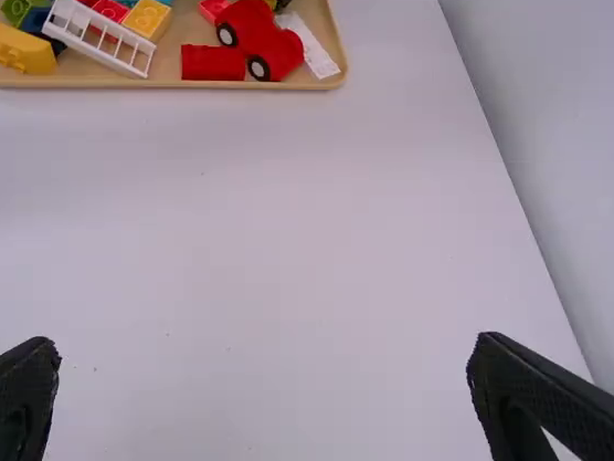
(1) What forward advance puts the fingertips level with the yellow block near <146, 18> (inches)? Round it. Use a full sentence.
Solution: For the fingertips to be even with the yellow block near <146, 18>, the arm must advance 16 in.
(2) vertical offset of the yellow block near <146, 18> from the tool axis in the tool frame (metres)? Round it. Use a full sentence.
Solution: For the arm to point straight at the yellow block near <146, 18>, its up/down shift in the gripper's own frame is 0.05 m up.
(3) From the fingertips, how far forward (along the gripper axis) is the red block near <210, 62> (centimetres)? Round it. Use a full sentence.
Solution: The axial distance from the jaws to the red block near <210, 62> is 38 cm.
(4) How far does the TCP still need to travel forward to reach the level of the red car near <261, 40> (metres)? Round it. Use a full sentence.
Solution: Measured along the approach axis, the fingertips are short of the red car near <261, 40> by 0.41 m.
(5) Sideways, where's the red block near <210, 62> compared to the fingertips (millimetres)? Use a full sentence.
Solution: I need to move sideways to line up with the red block near <210, 62>, and the move is 56 mm to the left.
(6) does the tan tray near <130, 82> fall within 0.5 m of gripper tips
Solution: Yes
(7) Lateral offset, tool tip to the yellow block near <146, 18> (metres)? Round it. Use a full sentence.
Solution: With respect to the gripper tips, the lateral displacement of the yellow block near <146, 18> is 0.12 m to the left.
